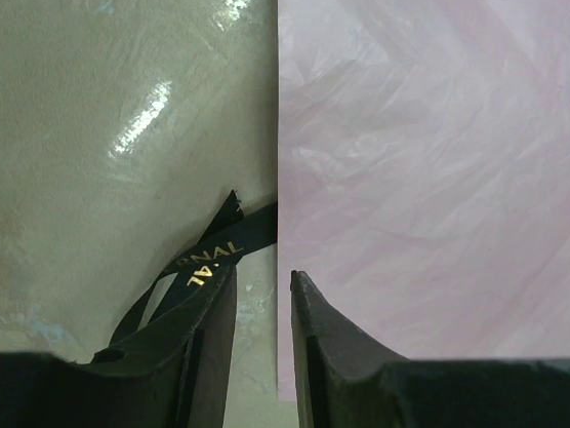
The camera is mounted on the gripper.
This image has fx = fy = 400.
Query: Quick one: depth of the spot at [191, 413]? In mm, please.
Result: 74 mm
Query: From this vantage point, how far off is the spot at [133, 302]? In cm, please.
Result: 22.3 cm
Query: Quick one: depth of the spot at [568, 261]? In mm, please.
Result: 244 mm
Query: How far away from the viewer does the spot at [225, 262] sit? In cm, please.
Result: 21.9 cm
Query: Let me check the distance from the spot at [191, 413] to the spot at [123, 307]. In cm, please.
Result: 16.7 cm
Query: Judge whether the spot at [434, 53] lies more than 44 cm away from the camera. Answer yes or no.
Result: No
